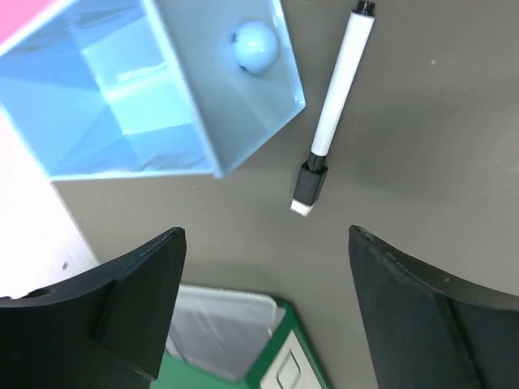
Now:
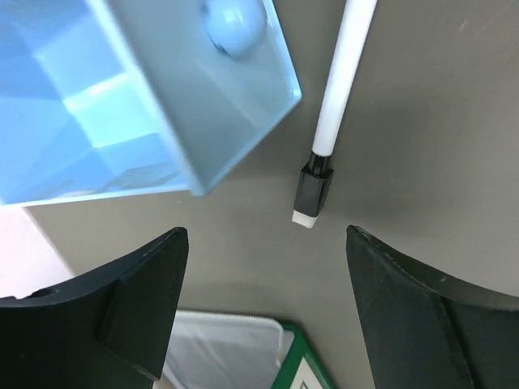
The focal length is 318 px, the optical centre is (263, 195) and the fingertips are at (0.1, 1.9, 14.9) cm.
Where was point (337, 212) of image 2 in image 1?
[331, 201]
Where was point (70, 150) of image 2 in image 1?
[103, 135]
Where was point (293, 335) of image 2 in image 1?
[285, 310]
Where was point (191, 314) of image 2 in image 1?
[195, 290]
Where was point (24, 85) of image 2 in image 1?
[71, 77]
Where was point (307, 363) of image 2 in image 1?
[295, 335]
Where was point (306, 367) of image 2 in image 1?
[293, 339]
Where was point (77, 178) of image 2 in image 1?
[111, 160]
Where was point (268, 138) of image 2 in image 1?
[276, 137]
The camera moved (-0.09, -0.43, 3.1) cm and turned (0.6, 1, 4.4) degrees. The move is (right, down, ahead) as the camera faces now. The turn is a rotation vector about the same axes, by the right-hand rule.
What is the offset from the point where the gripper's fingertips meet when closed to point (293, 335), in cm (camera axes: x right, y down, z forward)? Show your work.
Same point in image 1: (285, 310)
Lens distortion: small
With the camera's turn undone = (285, 310) rotated by (-0.6, -1, -4.4) degrees = (288, 312)
Parallax in y = 312 − 335 = -23 px
Pixels from centre = 312 − 195 = 117 px
Depth = (focal length × move down − pixels from centre × move ahead) / parallax = (318 × (-0.43) − 117 × 3.1) / (-23) = (-136.74 − 362.7) / (-23) = -499.44 / (-23) = 21.7 cm
Right of the camera = (x − centre x) × depth / focal length = (293 − 263) × 21.7 / 318 = 2.0 cm
Down from the camera = (y − centre y) × depth / focal length = (335 − 195) × 21.7 / 318 = 9.6 cm
Offset = (right, down, depth) − fingertips = (2.0, 9.6, 21.7) − (0.1, 1.9, 14.9) = (1.9, 7.7, 6.8) cm
Would closing now pinch that exact spot? no
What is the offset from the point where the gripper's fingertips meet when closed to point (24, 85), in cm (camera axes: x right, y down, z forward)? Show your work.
Same point in image 1: (71, 77)
Lens distortion: small
With the camera's turn undone = (71, 77) rotated by (-0.6, -1, -4.4) degrees = (56, 95)
Parallax in x = 56 − 24 = 32 px
Pixels from centre = 56 − 263 = -207 px
Depth = (focal length × move right − pixels from centre × move ahead) / parallax = (318 × (-0.09) − (-207) × 3.1) / 32 = (-28.62 − (-641.7)) / 32 = 613.08 / 32 = 19.2 cm
Right of the camera ≈ -14.6 cm
Down from the camera ≈ -6.7 cm
Offset = (right, down, depth) − fingertips = (-14.6, -6.7, 19.2) − (0.1, 1.9, 14.9) = (-14.7, -8.6, 4.3) cm
Would closing now pinch that exact spot? no
